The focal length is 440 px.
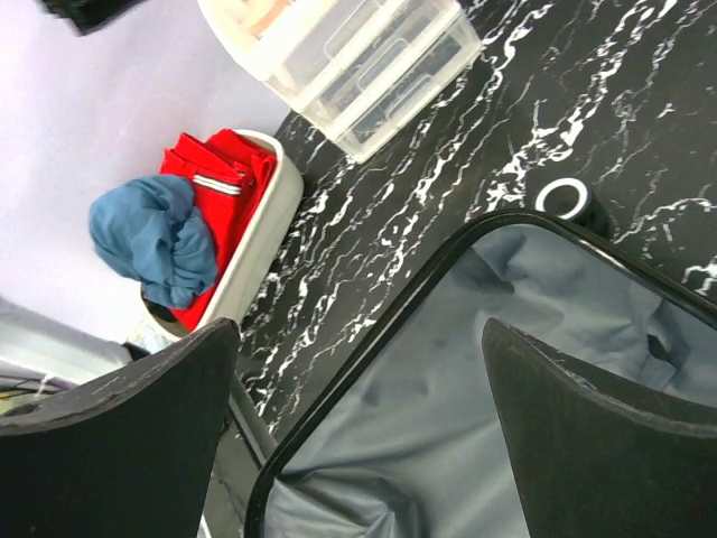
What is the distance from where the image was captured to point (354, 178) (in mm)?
662

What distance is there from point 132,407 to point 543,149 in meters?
0.500

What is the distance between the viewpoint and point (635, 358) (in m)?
0.341

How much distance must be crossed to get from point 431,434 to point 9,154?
2.431 ft

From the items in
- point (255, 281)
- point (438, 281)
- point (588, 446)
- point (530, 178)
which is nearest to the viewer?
point (588, 446)

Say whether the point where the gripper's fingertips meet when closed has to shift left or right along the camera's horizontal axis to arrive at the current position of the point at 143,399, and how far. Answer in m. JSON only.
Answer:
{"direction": "left", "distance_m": 0.042}

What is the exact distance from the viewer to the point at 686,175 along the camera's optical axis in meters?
0.391

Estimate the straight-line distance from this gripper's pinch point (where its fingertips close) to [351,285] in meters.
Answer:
0.447

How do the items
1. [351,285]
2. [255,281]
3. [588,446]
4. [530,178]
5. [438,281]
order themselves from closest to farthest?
1. [588,446]
2. [438,281]
3. [530,178]
4. [351,285]
5. [255,281]

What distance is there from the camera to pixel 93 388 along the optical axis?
0.292ft

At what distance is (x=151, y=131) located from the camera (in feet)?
2.501

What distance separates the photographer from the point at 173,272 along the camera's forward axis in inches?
24.52

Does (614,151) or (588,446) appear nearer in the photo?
(588,446)

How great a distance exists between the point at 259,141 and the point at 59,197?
35.6 cm

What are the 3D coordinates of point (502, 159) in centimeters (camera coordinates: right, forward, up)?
(16.4, 51.5, 13.4)

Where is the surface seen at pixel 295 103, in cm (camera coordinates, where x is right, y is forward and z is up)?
(-8.6, 55.8, 21.7)

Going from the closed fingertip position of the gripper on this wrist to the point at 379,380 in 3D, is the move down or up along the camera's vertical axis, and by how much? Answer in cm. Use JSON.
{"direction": "down", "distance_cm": 8.2}

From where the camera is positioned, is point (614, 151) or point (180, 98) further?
point (180, 98)

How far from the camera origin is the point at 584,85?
0.481 m

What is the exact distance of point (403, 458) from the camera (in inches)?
17.14

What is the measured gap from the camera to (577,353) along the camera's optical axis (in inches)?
15.04

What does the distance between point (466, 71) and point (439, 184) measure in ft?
0.561

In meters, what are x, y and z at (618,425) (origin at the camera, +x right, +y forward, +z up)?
(0.042, 0.071, -0.025)

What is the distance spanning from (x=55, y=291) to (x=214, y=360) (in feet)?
2.848

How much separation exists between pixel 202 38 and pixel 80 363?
1.795 feet

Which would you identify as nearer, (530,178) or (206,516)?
(530,178)

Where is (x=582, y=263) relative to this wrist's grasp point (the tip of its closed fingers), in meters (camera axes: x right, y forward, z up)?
(0.174, 0.193, 0.027)
